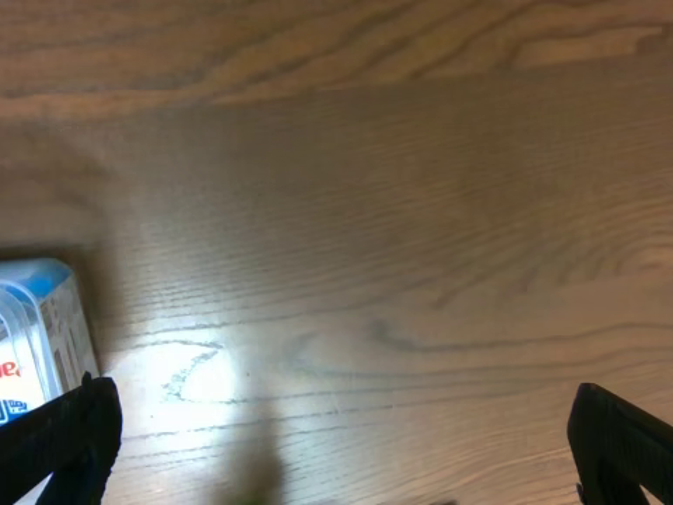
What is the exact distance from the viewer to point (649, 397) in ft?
1.400

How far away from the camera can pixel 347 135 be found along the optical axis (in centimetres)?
32.7

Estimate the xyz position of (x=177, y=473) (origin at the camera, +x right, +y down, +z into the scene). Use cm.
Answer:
(-13.2, 18.4, 37.9)

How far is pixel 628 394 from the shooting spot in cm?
42.2

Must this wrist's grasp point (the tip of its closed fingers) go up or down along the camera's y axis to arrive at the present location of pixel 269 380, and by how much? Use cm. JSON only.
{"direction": "down", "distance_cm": 6.9}

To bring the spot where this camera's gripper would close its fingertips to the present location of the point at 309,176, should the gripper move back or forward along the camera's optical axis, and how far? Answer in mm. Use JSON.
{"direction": "forward", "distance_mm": 236}

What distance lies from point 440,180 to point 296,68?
0.133 metres

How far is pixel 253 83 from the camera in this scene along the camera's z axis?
0.310m

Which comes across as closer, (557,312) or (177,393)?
(177,393)

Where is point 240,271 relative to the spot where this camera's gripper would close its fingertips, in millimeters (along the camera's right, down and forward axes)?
(-73, -20, 247)

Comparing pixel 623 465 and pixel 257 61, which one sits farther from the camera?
pixel 257 61

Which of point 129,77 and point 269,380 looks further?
point 269,380

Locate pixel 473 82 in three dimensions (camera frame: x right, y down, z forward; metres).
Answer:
(0.100, -0.125, 0.329)

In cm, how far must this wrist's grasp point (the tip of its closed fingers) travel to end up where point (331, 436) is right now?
32.0

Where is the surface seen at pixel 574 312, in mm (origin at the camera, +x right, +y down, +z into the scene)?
(206, 52, 390)

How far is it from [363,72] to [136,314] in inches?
9.53

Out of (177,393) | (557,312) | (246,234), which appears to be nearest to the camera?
(246,234)

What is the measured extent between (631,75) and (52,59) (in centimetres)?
41.3

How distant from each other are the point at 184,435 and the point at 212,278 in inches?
5.38

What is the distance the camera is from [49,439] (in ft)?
0.243

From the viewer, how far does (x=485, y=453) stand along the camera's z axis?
41.7 centimetres

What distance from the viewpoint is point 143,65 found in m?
0.299

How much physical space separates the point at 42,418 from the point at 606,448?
98mm

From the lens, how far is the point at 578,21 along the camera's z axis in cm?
32.8

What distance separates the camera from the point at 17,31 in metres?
0.285

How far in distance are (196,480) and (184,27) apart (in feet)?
1.150

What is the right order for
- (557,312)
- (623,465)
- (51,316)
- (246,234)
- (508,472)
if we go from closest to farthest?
1. (623,465)
2. (51,316)
3. (246,234)
4. (557,312)
5. (508,472)
